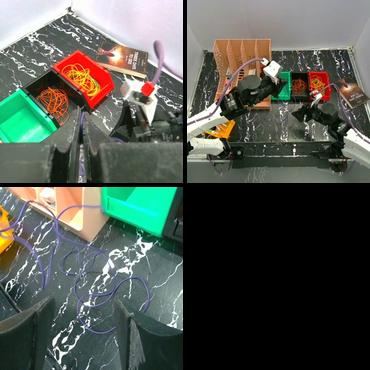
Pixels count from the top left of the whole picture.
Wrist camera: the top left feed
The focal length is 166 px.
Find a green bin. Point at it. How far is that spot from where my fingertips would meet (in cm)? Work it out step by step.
Where the fingertips would meet: at (81, 112), depth ≈ 14.9 cm
Green bin: at (20, 122), depth ≈ 50.9 cm
Ahead = object depth − fingertip depth = 50.9 − 14.9 = 36.0 cm
Right of the fingertips ≈ -19.3 cm
Down from the fingertips ≈ 7.2 cm
Distance = √(ahead² + right² + down²) = √(36.0² + (-19.3)² + 7.2²) = 41.5 cm
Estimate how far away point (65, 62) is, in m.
0.558
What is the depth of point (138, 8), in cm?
62.0
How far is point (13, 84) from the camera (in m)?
0.586
